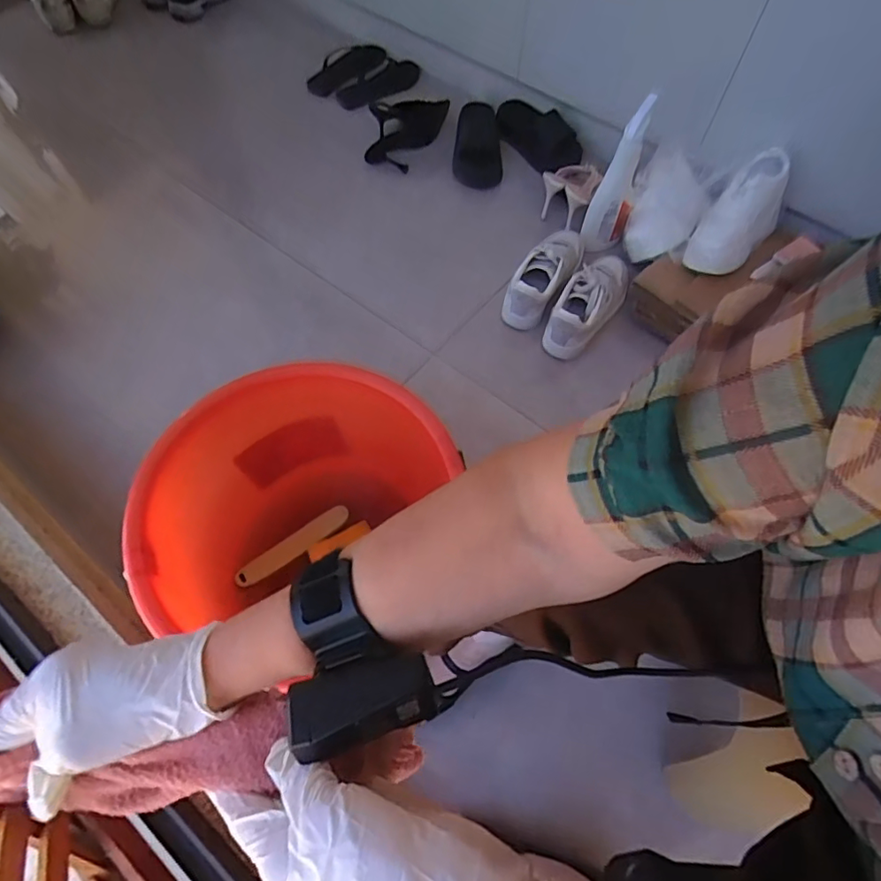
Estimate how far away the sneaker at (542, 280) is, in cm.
100.5
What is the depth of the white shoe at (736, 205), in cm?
94.4
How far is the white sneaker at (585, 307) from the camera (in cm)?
96.8
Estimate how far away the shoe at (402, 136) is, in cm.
119.2
